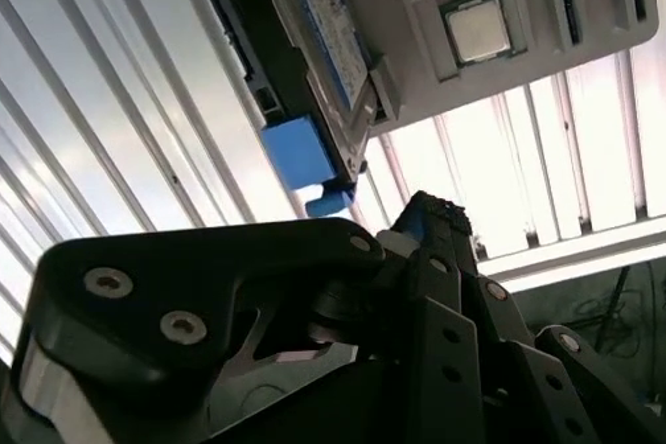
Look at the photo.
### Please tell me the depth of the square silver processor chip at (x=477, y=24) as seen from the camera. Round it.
around 30 cm

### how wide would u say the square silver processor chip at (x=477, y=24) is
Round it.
around 3 cm

